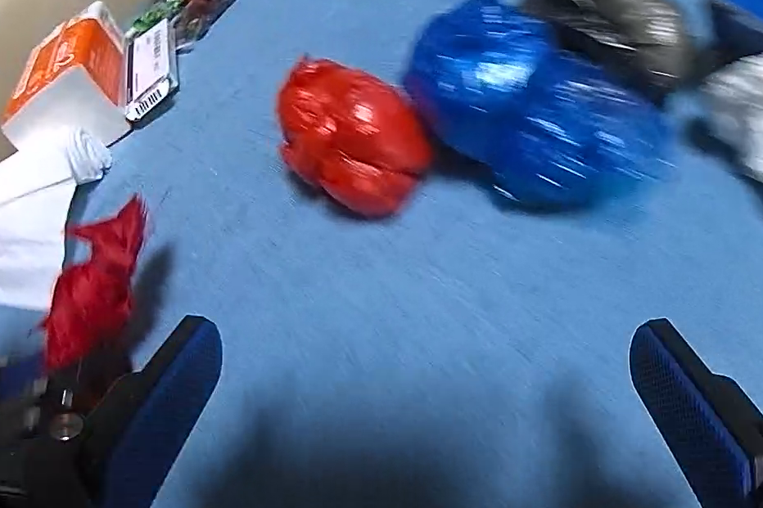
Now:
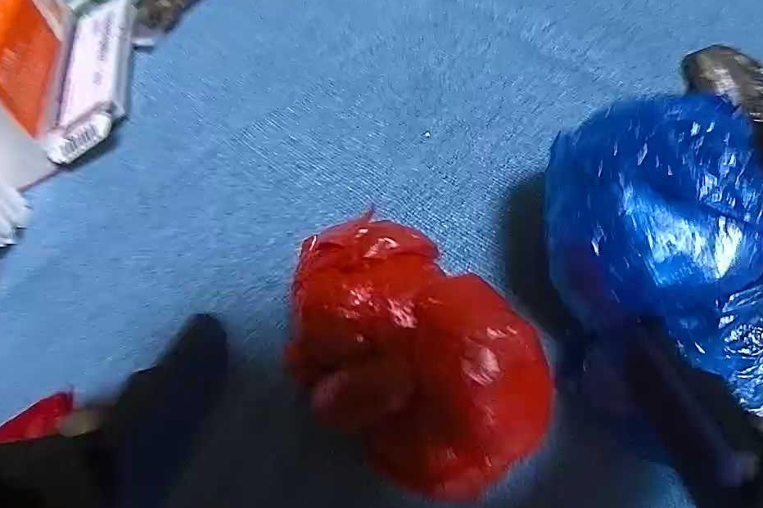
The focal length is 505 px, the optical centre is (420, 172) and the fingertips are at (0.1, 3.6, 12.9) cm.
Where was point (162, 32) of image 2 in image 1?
[195, 39]
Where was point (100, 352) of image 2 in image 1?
[169, 212]
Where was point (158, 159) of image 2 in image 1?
[202, 103]
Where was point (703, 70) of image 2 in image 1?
out of view
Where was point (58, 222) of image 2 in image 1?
[134, 154]
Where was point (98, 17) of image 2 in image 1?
[148, 35]
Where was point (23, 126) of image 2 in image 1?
[108, 97]
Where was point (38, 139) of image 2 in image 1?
[118, 106]
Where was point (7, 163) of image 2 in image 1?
[95, 126]
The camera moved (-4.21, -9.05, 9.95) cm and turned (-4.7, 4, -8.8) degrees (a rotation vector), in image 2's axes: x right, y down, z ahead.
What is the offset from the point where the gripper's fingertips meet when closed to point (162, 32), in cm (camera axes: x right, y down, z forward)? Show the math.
Same point in image 1: (195, 39)
Lens distortion: too large to triangulate
Depth by eye ≈ 25.9 cm
Right of the camera ≈ -15.1 cm
Down from the camera ≈ -8.2 cm
From the fingertips = (right, down, depth) − fingertips = (-15.1, -8.2, 25.9) − (0.1, 3.6, 12.9) = (-15.2, -11.8, 13.0) cm
If I closed now, would that point be between the fingertips? no
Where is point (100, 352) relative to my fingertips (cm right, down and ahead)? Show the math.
Same point in image 1: (169, 212)
Lens distortion: too large to triangulate
Depth by eye ≈ 15.2 cm
Right of the camera ≈ -12.0 cm
Down from the camera ≈ 6.8 cm
From the fingertips = (right, down, depth) − fingertips = (-12.0, 6.8, 15.2) − (0.1, 3.6, 12.9) = (-12.1, 3.2, 2.3) cm
If I closed now, would that point be between the fingertips? no
